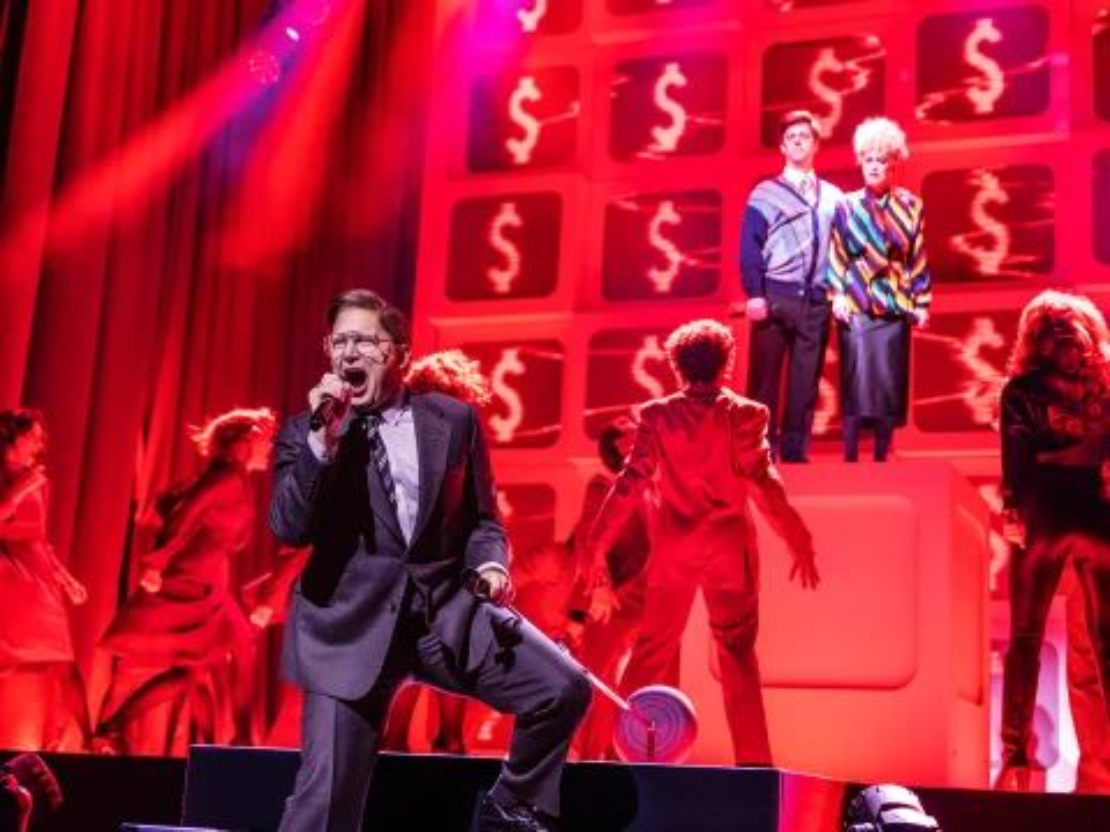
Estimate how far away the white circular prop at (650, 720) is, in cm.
412.9
